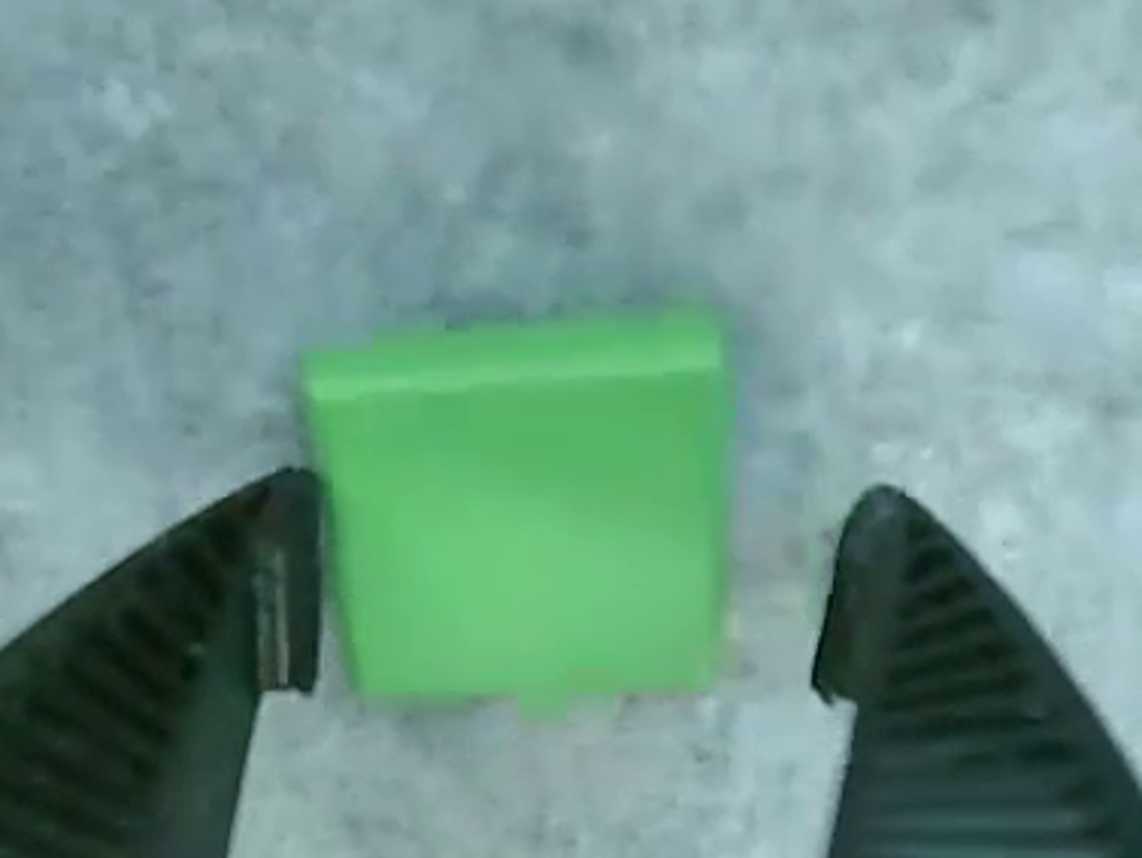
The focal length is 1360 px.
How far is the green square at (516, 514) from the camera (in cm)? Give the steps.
Real size ≈ 3.4 cm
Edges: (328, 530), (726, 497)
Apparent size = sqrt((726 - 328)^2 + (530 - 497)^2) = 399 px
Depth = focal length * real size / apparent size = 1360 * 3.4 / 399 = 11.6 cm
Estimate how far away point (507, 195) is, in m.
0.115
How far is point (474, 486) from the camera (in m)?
0.117
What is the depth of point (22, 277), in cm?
11.9
